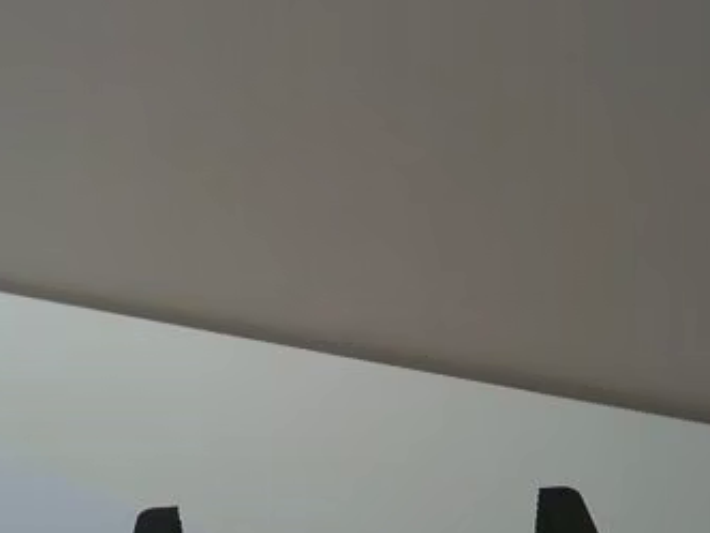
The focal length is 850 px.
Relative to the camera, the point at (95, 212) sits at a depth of 44.6 centimeters.
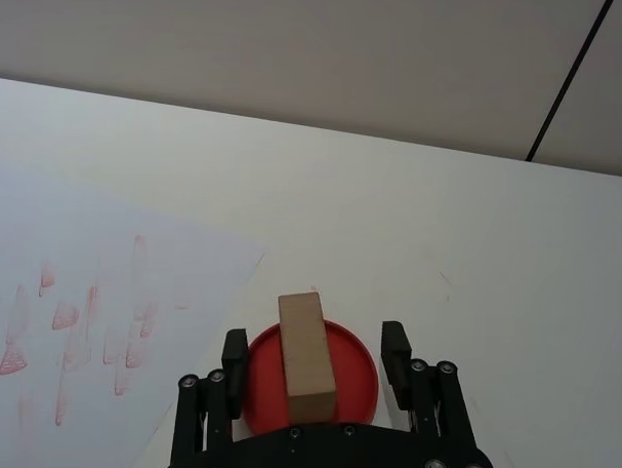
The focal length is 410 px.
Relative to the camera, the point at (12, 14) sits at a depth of 34.9 centimeters.
